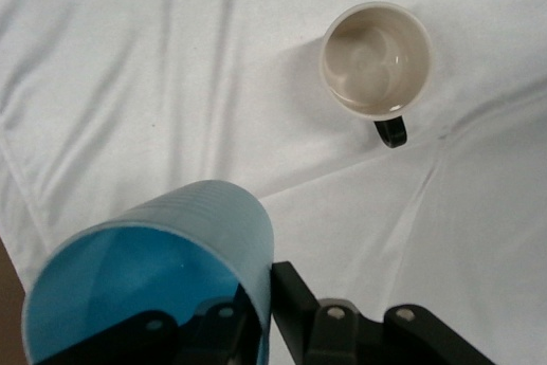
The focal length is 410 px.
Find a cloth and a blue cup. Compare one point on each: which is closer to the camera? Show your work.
Cloth: pixel (144, 19), depth ~ 40.8 cm
Blue cup: pixel (180, 250), depth ~ 20.0 cm
Compare the depths: 20.0 < 40.8
Answer: blue cup
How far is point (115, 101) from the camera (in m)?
0.419
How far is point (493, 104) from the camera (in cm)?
42.1
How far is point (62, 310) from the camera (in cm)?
14.8
